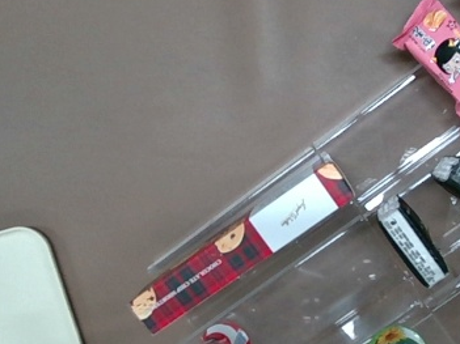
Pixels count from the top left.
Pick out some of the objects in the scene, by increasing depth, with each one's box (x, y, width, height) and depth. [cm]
- small black box: [377, 198, 71, 90], 43.0 cm
- red plaid cookie box: [131, 162, 223, 172], 46.9 cm

